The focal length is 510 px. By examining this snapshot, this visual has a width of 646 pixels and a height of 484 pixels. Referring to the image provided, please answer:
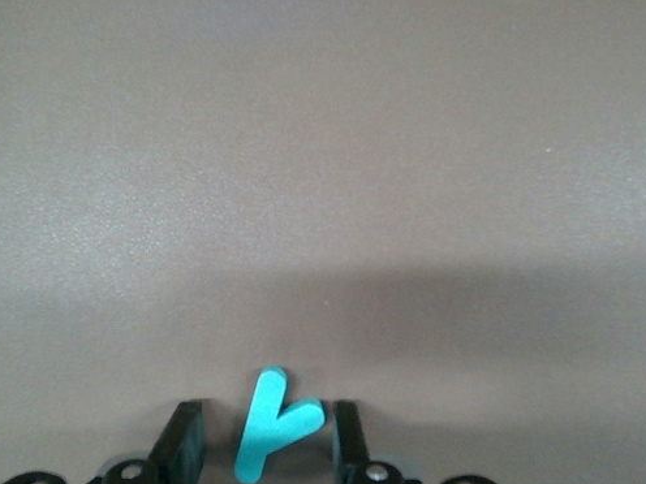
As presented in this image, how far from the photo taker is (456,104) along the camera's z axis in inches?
6.39

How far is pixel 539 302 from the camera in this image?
0.524 ft

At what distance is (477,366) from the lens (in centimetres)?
15.9

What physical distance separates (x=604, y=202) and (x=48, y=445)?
0.19 metres

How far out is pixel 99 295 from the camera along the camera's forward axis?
160mm

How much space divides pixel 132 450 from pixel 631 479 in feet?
0.51

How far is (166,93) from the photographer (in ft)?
0.53

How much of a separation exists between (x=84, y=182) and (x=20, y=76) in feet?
0.14

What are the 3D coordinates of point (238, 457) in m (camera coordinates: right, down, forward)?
(-0.026, 0.066, 0.152)

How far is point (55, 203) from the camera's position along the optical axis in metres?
0.16

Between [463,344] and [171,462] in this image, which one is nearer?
[171,462]

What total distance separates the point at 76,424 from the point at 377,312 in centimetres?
10.4

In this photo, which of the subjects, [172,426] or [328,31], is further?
[328,31]

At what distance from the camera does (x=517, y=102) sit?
162mm

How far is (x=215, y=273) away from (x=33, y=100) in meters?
0.08

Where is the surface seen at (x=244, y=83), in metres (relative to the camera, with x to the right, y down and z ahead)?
(-0.026, -0.051, 0.162)

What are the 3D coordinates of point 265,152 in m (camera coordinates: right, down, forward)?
(-0.019, -0.029, 0.162)

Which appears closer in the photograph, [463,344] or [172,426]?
[172,426]

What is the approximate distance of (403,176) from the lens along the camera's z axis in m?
0.16

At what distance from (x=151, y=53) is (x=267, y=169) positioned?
54 millimetres

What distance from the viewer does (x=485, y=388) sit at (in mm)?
159
